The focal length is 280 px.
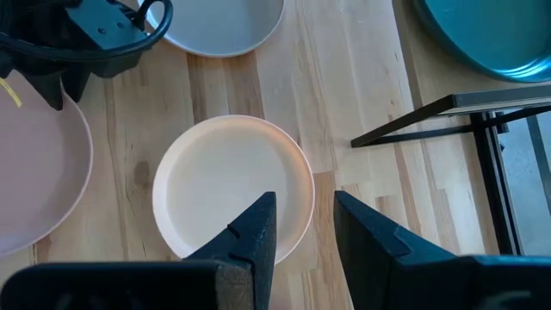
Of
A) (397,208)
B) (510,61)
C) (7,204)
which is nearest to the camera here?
(510,61)

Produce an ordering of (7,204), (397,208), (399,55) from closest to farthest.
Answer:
(7,204)
(397,208)
(399,55)

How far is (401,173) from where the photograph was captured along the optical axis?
0.393 meters

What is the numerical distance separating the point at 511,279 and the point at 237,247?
1.89 inches

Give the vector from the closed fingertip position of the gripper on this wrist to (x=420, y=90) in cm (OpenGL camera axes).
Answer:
(11.2, 7.5, -13.4)

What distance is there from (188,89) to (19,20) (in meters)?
0.160

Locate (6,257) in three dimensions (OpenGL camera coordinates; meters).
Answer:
(-0.285, -0.106, -0.288)

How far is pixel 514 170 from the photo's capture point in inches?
60.08

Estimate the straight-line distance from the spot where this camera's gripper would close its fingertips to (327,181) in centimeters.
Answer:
26.6

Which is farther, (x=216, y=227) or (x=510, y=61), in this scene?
(x=216, y=227)

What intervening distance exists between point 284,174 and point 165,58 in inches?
8.17

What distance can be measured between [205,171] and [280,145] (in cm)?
9.9

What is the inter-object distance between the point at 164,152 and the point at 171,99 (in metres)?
0.067

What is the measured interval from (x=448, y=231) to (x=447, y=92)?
0.242 m

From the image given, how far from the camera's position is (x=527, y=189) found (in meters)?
1.525

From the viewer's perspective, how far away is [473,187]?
41.3 centimetres

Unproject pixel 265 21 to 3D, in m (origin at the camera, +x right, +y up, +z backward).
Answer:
(-0.020, 0.182, -0.379)

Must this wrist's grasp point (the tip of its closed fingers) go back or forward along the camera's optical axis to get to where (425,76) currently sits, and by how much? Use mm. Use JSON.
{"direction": "forward", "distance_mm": 135}

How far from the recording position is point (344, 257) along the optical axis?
91mm

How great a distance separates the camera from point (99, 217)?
309 mm

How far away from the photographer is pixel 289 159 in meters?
0.360

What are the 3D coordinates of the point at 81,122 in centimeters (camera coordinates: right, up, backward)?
(-22.7, 3.8, -31.5)

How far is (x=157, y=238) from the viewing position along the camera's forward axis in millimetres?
319

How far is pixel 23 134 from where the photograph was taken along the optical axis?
304 mm

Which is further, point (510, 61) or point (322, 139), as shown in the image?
point (322, 139)

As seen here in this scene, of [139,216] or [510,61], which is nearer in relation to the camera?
[510,61]

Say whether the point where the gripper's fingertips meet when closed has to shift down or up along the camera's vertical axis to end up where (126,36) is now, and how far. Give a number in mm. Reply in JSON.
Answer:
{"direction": "up", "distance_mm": 120}
